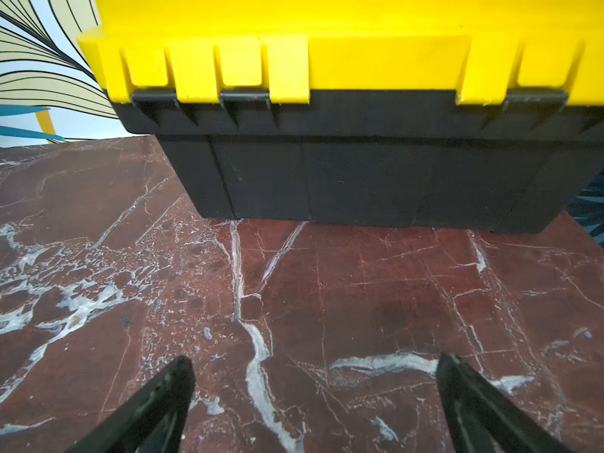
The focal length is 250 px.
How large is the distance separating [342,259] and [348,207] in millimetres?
45

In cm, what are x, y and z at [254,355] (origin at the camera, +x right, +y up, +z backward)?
(-3.3, -8.5, -18.5)

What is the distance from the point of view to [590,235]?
230 millimetres

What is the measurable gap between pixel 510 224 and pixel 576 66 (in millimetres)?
135

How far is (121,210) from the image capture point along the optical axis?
293 millimetres

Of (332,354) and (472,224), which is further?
(472,224)

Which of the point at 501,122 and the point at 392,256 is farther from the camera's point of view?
the point at 392,256

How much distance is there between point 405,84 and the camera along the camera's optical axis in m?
0.135

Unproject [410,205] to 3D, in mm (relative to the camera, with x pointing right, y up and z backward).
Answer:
(95, 17, -216)

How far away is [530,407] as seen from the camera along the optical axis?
0.491 feet

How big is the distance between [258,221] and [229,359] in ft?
0.404

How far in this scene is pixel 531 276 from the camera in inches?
7.94

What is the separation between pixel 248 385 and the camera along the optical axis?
0.173 meters

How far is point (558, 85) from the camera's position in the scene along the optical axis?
0.119 meters

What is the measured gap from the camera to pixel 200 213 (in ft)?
0.871

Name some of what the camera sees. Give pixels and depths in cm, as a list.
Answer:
- yellow toolbox (350, 58): 13.1 cm

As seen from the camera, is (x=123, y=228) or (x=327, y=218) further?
(x=123, y=228)

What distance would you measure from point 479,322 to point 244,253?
19.9 cm
